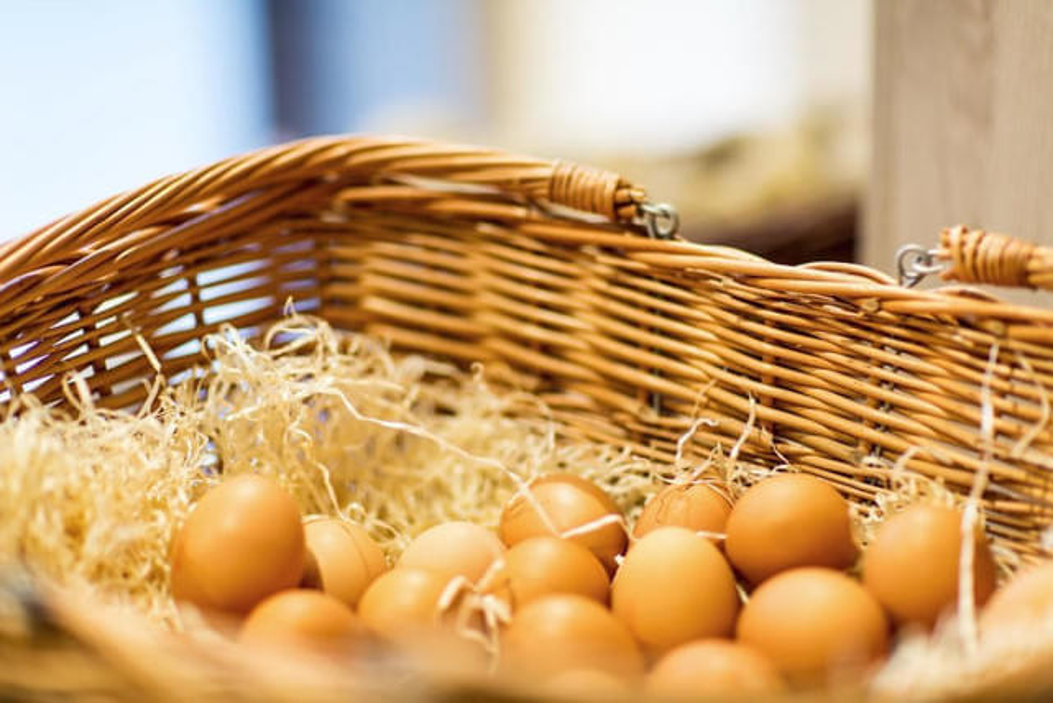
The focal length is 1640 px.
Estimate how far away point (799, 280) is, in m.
0.65
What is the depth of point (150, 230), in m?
0.71
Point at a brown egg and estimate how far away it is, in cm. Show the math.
Location: (815, 624)
Opposite edges: (743, 613), (887, 636)
Span in pixels = sqrt((887 - 743)^2 + (636 - 613)^2) = 146 px
Actual span ≈ 5.0 cm
Depth = focal length * actual span / span in pixels = 1640 * 5.0 / 146 = 56.2 cm
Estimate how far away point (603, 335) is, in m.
0.76
